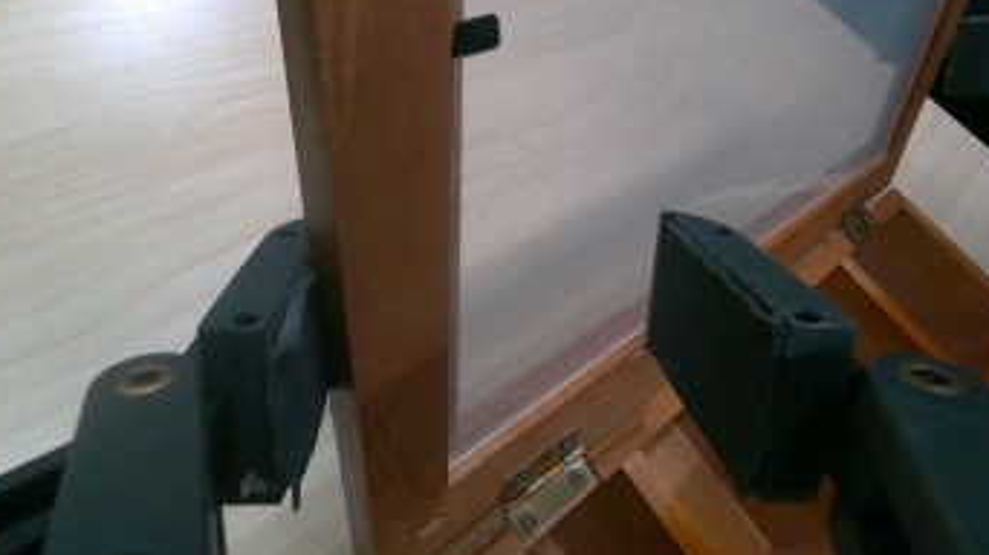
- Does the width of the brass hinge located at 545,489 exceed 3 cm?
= No
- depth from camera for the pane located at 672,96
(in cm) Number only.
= 11.2
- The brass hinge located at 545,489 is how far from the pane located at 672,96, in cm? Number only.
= 7.8
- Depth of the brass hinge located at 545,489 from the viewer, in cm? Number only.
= 12.2
